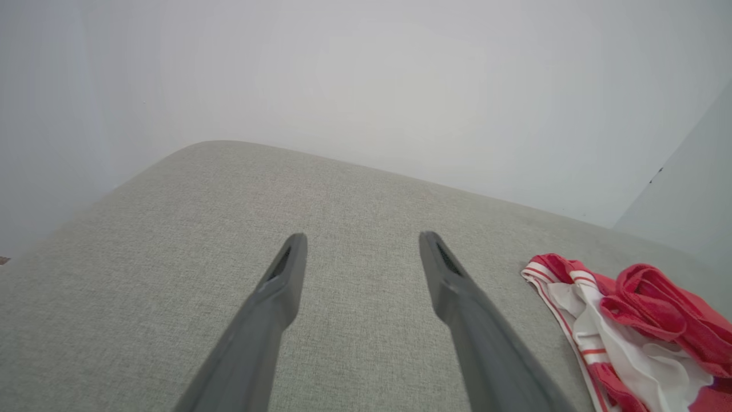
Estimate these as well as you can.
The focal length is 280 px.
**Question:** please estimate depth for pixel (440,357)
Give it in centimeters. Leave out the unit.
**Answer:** 22.1

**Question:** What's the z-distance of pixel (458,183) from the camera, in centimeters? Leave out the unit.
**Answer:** 71.0

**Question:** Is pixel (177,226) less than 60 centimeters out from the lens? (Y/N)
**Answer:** Y

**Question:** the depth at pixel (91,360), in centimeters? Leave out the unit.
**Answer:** 17.0

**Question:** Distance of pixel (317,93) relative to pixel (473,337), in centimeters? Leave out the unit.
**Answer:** 62.1

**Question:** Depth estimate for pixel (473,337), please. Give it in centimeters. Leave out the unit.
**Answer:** 6.5

